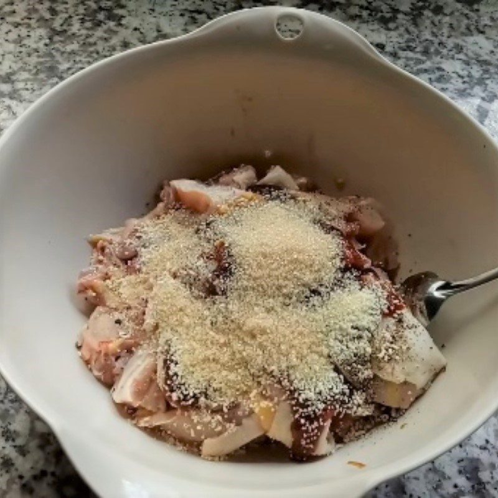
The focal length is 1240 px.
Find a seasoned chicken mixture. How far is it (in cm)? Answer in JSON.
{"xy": [254, 317], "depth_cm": 56.5}
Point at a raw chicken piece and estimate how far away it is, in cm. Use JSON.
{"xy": [404, 361], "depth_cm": 56.3}
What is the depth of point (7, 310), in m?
0.552
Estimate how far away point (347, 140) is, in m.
0.661
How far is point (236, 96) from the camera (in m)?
0.655
